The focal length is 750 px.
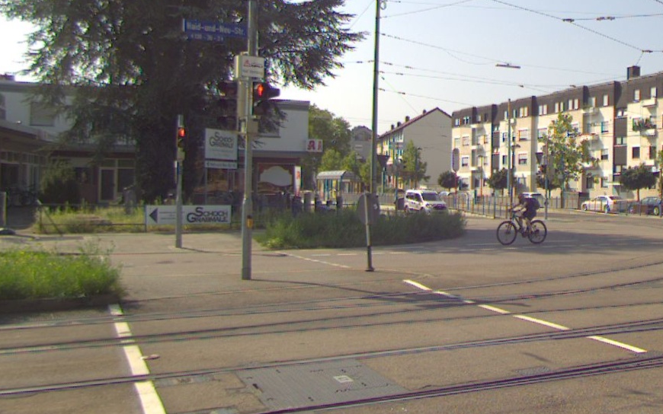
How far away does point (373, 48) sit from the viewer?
3909 cm

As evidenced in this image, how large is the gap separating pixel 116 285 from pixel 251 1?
23.9m

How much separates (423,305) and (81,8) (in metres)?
25.2

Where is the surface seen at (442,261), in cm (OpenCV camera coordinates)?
(223, 106, 1496)

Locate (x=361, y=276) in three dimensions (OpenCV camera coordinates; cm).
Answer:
(52, 110, 1247)

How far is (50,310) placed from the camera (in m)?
10.00

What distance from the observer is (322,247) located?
65.4 feet

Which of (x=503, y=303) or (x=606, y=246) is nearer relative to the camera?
(x=503, y=303)

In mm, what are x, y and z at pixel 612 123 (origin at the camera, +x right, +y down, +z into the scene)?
(28399, -8069, 72425)

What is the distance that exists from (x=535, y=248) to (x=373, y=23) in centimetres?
2316

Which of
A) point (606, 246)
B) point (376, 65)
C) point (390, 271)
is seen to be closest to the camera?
point (390, 271)

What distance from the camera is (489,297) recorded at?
1042cm

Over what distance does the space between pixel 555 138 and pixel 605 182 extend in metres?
9.75

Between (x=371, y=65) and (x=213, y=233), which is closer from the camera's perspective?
(x=213, y=233)

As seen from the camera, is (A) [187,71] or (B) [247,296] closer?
(B) [247,296]

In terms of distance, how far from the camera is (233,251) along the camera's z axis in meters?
18.9

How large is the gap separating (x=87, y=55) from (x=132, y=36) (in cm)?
196

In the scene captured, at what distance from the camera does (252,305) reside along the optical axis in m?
10.1

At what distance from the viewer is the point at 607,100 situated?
72.9 m

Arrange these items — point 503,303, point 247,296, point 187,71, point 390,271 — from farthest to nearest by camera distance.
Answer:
point 187,71 → point 390,271 → point 247,296 → point 503,303

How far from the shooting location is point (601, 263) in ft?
47.5

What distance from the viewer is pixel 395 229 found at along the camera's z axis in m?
25.2

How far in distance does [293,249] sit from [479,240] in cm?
589
